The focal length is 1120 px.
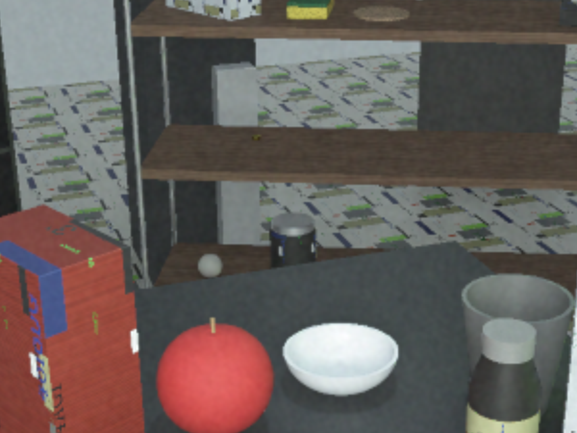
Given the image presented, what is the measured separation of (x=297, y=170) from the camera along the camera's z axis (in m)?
1.835

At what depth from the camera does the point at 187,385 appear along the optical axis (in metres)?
0.702

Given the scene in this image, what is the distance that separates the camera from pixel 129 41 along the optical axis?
1.762 meters

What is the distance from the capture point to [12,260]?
2.092 feet

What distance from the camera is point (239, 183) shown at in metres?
2.928

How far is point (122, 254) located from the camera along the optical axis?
65.3cm

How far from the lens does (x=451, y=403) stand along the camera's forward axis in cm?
77.2

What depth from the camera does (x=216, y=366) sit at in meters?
0.702
